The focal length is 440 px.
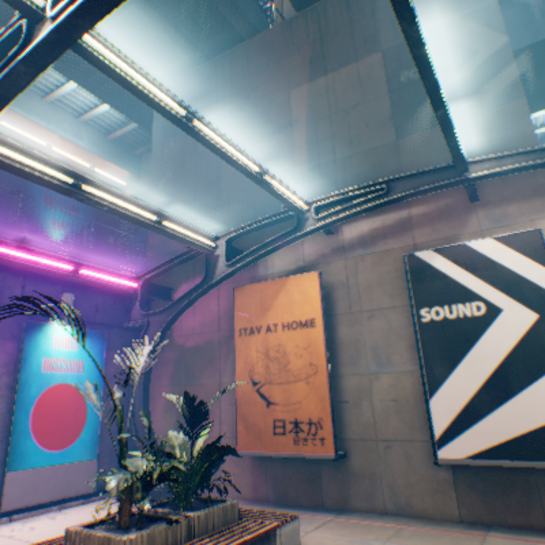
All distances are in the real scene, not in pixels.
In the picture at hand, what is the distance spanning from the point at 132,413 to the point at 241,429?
3.33 metres

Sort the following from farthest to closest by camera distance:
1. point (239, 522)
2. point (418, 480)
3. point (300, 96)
point (300, 96) → point (418, 480) → point (239, 522)

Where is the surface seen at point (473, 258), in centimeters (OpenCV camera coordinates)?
(421, -34, 954)

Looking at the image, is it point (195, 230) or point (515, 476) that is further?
point (195, 230)

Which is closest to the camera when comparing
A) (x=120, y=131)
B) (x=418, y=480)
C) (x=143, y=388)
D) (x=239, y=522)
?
(x=239, y=522)

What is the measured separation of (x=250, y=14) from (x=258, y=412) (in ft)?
49.0

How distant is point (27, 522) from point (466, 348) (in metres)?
10.3

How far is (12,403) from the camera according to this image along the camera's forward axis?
10346mm

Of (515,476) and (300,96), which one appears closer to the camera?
(515,476)

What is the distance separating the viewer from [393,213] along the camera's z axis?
1152cm

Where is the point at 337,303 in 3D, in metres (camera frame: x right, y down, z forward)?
(1.66, 0.77, 11.75)

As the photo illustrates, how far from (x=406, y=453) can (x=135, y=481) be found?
6.30 metres

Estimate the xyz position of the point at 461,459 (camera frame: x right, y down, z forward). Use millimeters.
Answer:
(3595, 3577, 8898)

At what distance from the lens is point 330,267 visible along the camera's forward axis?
12.1 meters

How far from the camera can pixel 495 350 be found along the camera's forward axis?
9.00m

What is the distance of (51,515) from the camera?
10.4 meters

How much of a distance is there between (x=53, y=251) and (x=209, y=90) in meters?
8.42

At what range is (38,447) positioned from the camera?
10717mm

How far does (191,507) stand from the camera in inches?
283

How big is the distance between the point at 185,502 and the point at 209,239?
6.79m

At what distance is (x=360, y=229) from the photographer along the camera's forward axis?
1187 centimetres

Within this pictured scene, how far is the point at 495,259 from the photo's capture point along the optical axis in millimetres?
9334

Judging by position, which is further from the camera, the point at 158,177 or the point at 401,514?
the point at 158,177
